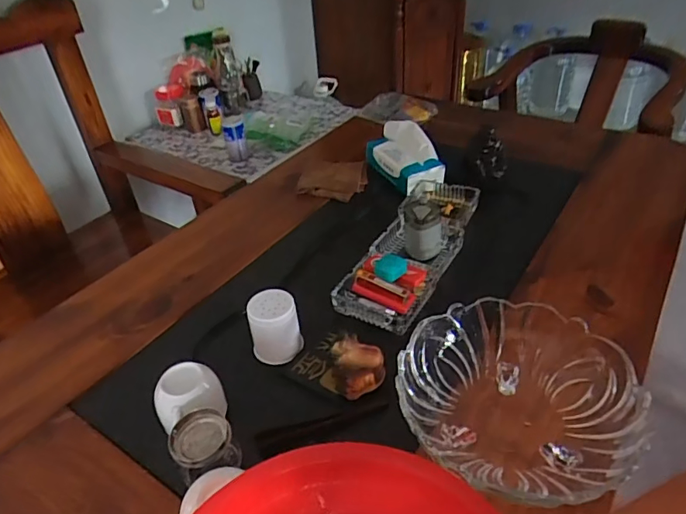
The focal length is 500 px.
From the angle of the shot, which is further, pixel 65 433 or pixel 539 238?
pixel 539 238

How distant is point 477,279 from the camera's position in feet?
2.94

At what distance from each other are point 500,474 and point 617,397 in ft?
0.48

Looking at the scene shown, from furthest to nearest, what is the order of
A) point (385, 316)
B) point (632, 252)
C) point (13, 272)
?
point (13, 272) → point (632, 252) → point (385, 316)

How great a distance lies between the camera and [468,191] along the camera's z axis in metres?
0.93

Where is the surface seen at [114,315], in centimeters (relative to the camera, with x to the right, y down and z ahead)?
(-34.5, 8.8, 74.7)

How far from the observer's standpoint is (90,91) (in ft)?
4.42

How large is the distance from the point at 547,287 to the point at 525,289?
0.107ft

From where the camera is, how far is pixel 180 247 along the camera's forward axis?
863 millimetres

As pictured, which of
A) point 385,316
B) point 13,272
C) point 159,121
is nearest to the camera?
point 385,316

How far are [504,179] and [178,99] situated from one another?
1.20 m

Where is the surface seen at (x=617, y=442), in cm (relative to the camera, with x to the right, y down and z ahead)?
(26.3, 17.8, 47.4)

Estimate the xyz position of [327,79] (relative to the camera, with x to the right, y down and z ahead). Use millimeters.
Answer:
(-70, -799, 2225)

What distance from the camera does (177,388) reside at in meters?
0.56

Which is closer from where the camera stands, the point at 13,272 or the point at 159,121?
the point at 13,272

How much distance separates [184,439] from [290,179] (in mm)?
597

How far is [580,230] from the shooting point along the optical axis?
33.82 inches

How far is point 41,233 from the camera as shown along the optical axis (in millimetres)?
1325

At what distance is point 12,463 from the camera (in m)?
0.57

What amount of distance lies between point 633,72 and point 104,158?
93.96 inches

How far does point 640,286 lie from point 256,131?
1155mm

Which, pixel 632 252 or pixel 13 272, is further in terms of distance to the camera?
pixel 13 272

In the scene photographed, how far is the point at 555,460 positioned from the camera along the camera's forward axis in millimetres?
493
